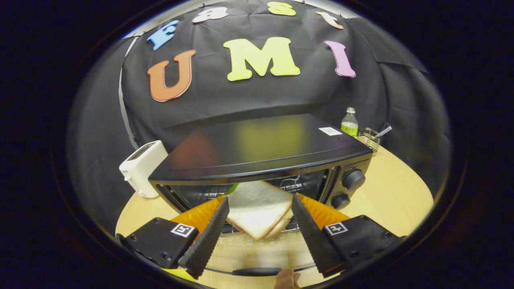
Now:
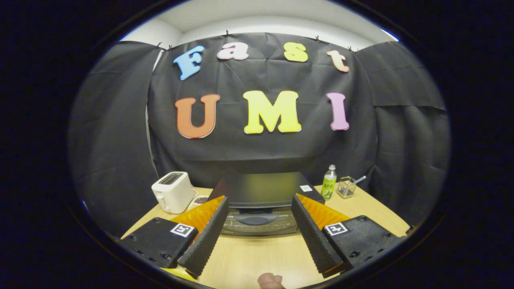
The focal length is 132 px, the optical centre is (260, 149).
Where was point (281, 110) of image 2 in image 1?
[272, 53]
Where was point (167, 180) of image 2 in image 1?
[138, 155]
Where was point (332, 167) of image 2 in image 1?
[351, 110]
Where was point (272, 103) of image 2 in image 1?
[260, 48]
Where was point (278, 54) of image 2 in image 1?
[261, 10]
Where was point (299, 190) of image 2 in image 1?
[319, 134]
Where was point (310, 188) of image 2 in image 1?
[336, 131]
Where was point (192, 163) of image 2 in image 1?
[173, 130]
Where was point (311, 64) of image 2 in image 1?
[301, 18]
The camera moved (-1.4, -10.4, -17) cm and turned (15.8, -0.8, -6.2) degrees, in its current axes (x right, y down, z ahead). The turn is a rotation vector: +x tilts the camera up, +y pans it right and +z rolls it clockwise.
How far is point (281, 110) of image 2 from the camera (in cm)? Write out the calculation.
In image 1: (272, 53)
Lens distortion: too large to triangulate
Depth by eye ~ 77.4 cm
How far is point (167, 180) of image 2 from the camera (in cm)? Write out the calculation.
In image 1: (138, 155)
Lens distortion: too large to triangulate
Depth by eye ~ 47.0 cm
